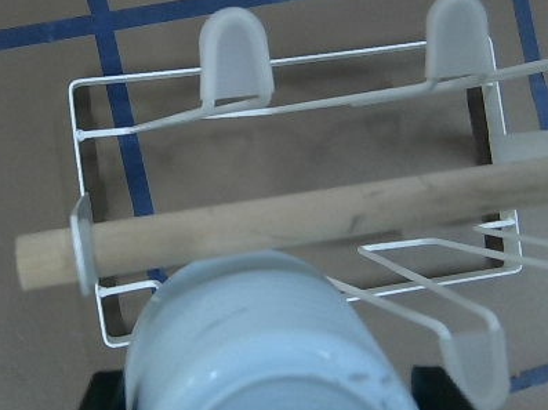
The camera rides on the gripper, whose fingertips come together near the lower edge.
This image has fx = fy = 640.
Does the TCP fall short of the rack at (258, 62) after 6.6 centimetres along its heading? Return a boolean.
false

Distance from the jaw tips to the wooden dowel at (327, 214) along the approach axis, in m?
0.008 metres

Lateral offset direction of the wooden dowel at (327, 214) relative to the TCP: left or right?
right

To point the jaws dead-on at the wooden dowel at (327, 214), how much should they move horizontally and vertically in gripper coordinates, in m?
right: 0.016 metres, then up: 0.045 metres

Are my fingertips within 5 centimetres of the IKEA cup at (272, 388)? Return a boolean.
true

